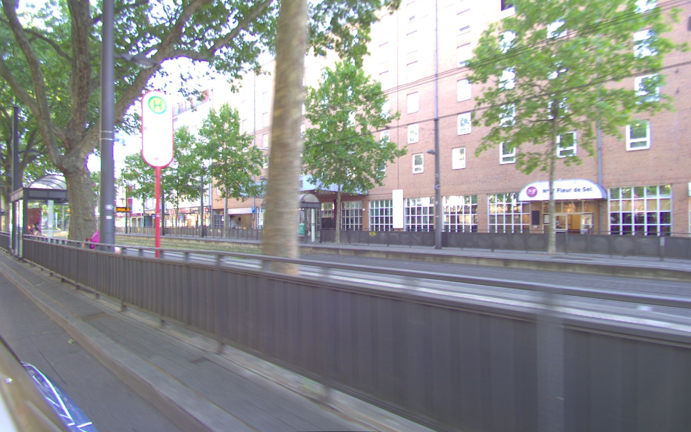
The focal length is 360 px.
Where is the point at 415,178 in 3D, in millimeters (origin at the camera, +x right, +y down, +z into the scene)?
(6815, -3211, 32708)

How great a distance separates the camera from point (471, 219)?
115ft

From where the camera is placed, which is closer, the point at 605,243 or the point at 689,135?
the point at 605,243

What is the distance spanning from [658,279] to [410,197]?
23.5 meters

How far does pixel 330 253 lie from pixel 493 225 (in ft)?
52.6

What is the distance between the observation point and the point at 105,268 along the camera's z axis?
19.4 feet

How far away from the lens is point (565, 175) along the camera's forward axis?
24857mm

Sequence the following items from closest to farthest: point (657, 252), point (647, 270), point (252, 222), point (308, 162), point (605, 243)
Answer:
1. point (647, 270)
2. point (657, 252)
3. point (605, 243)
4. point (308, 162)
5. point (252, 222)

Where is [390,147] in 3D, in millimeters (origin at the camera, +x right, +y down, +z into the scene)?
(3038, -3939, 21735)

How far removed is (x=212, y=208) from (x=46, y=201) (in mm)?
43549

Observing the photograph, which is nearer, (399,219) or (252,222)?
(399,219)

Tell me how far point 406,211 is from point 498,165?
922 cm

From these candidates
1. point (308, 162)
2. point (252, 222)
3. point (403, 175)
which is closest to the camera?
point (308, 162)

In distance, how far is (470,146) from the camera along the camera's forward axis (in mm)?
29313

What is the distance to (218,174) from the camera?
3091 cm

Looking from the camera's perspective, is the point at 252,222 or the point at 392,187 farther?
the point at 252,222

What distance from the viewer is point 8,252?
16.0 meters

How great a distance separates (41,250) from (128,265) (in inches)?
284

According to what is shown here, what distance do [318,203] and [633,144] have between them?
20.2 meters

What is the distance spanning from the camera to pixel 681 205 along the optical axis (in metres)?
21.0

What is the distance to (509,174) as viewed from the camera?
27.3m

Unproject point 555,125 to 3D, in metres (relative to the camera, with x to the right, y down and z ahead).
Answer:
(8.26, -3.34, 13.80)

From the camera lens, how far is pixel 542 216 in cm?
2588
